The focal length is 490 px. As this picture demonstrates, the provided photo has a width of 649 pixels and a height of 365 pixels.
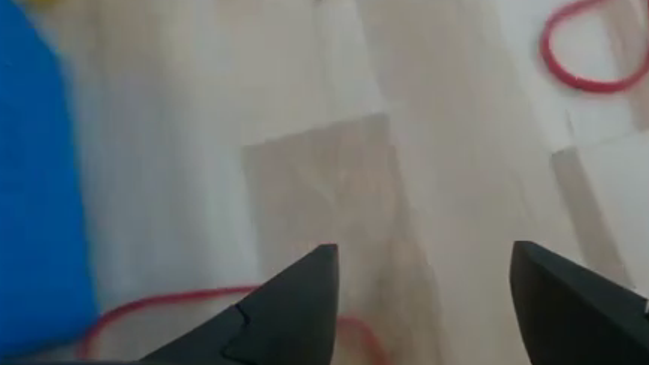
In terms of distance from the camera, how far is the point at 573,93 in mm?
140

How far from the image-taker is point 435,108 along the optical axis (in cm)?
14.7

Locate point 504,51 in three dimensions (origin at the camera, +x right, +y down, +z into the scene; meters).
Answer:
(0.057, -0.042, 0.148)

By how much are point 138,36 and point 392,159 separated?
9.6cm

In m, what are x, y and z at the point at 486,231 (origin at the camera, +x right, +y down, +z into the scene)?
(0.047, 0.014, 0.134)

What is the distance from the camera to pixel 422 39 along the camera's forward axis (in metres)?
0.154

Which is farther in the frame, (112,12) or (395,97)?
(112,12)

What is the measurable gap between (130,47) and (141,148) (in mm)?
37

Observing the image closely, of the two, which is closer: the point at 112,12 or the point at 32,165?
the point at 32,165

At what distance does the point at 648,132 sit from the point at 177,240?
14.4 centimetres

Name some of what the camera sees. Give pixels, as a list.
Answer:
- red rubber band [353, 353]

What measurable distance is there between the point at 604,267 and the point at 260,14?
13.4 cm

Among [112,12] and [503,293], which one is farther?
[112,12]

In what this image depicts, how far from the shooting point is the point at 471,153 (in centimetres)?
14.1

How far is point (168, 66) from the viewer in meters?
0.166

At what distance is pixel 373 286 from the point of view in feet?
0.447

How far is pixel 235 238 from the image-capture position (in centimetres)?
14.7

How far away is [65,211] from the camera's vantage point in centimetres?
14.2
